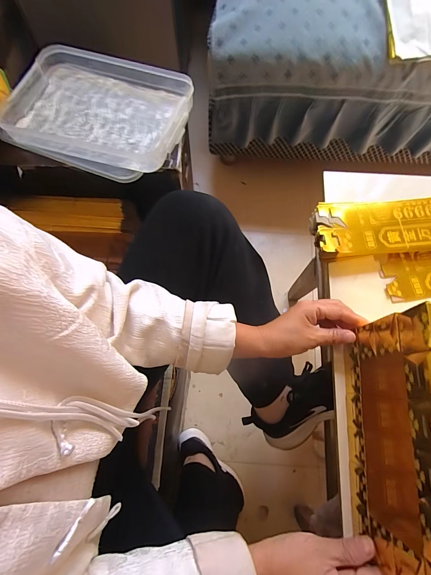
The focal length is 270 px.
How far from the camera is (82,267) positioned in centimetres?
29.2

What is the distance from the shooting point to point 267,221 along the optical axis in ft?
3.854

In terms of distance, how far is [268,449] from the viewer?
0.803 metres

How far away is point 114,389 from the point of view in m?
0.278

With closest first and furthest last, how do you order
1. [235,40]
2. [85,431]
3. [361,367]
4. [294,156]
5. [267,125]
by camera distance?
1. [85,431]
2. [361,367]
3. [235,40]
4. [267,125]
5. [294,156]

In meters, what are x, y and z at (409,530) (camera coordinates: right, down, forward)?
(0.216, 0.272, 0.276)

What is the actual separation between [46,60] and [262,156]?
699 millimetres

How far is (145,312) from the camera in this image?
345 mm

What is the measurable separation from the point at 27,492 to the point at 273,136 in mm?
1086

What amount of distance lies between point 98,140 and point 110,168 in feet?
0.233

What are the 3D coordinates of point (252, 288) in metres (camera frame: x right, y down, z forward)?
(0.060, 0.006, 0.435)

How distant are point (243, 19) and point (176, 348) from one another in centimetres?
87.5

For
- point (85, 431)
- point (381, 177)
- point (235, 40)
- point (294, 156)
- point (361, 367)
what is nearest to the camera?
point (85, 431)

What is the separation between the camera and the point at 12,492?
0.622 ft

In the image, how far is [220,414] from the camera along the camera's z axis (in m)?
0.843

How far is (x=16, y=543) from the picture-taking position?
0.180 metres

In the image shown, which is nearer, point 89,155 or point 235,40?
point 89,155

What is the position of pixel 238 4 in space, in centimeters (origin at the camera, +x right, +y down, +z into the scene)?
(6.3, -73.7, 79.9)

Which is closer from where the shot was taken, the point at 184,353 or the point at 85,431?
the point at 85,431

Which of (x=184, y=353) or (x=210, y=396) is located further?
(x=210, y=396)

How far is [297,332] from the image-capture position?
35.0 cm

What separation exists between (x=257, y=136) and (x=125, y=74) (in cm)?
52.2

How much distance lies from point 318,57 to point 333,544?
40.18 inches
